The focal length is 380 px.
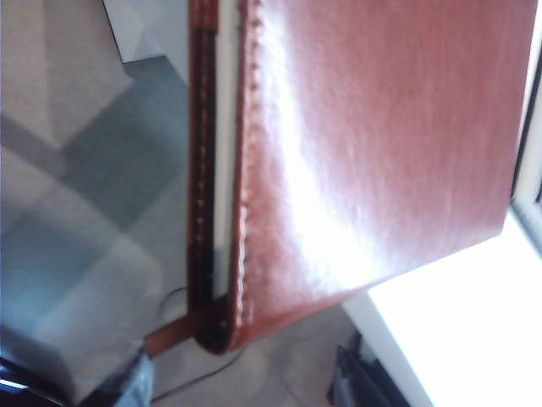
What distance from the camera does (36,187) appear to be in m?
0.724

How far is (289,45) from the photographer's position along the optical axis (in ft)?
0.271

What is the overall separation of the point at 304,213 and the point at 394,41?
0.196 feet

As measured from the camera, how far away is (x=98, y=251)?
82.4cm

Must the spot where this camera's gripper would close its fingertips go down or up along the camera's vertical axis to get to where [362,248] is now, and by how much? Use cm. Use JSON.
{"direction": "up", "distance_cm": 2.5}

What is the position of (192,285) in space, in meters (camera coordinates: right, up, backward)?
(-0.020, -0.018, -0.088)

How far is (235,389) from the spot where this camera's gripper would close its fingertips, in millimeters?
1237

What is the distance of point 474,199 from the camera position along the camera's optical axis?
0.612 ft

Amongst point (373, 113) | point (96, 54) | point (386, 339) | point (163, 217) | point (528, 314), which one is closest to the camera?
point (373, 113)

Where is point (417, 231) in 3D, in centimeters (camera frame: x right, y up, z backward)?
(5.2, -1.0, -14.4)

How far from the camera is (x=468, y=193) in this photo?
7.06 inches

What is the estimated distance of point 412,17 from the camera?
11.8 cm

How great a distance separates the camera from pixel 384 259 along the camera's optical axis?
128mm

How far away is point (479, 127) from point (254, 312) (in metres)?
0.146

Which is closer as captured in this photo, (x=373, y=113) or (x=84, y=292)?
(x=373, y=113)

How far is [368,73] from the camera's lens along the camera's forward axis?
0.106m

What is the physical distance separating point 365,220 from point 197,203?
2.12 inches

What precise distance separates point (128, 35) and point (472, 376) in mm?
758

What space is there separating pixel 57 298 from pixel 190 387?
1.594 ft

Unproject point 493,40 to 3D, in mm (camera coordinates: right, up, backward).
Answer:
(97, 74, -174)

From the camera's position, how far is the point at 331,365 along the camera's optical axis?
156.6cm

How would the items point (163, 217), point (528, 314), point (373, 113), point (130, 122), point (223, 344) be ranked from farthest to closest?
point (163, 217)
point (130, 122)
point (528, 314)
point (373, 113)
point (223, 344)

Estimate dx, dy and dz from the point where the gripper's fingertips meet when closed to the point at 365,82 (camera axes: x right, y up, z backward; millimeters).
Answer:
(33, 71, -10)

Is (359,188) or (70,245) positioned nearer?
(359,188)

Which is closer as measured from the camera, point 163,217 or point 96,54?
point 96,54

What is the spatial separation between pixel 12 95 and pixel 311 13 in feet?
2.529

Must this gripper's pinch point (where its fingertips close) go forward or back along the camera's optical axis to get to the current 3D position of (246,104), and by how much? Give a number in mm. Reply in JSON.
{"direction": "back", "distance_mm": 18}
